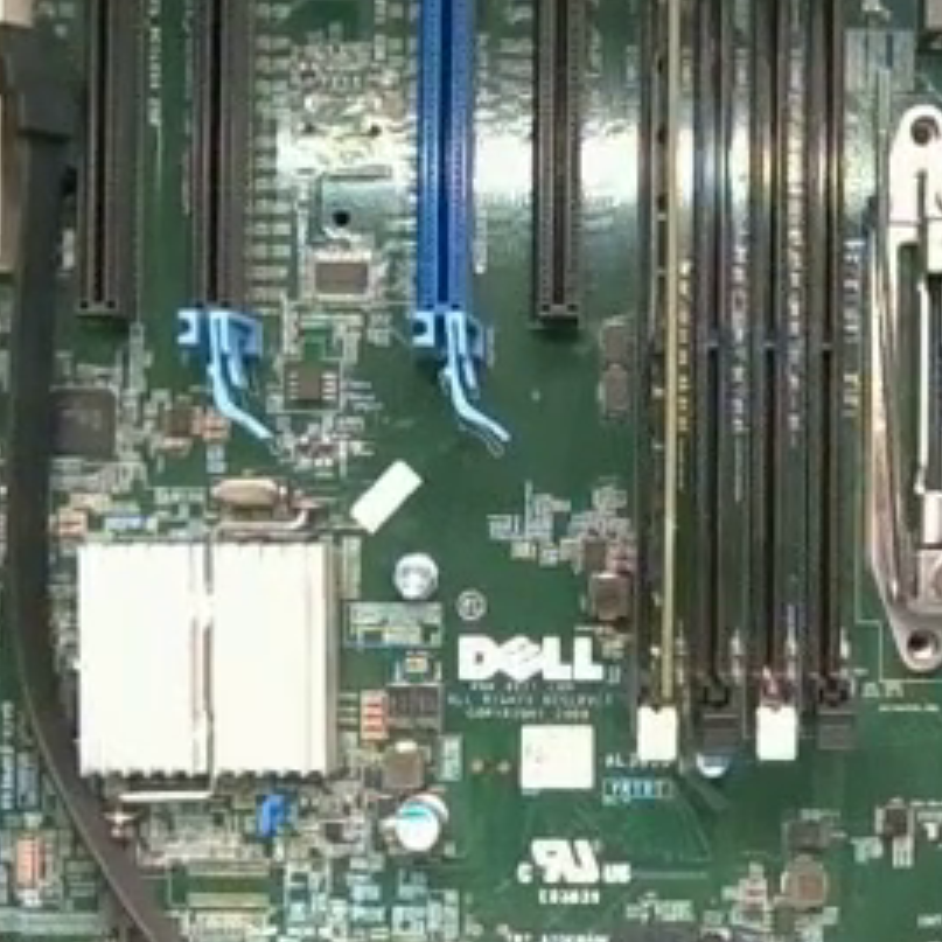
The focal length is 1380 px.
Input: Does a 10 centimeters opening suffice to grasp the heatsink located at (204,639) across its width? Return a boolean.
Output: true
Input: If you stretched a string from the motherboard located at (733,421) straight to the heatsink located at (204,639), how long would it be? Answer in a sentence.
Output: My estimate is 10.3 centimeters.
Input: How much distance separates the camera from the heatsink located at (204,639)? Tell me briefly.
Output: About 24.8 centimeters from the camera.
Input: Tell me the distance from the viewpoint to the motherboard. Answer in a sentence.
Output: I'd say 25.2 centimeters.
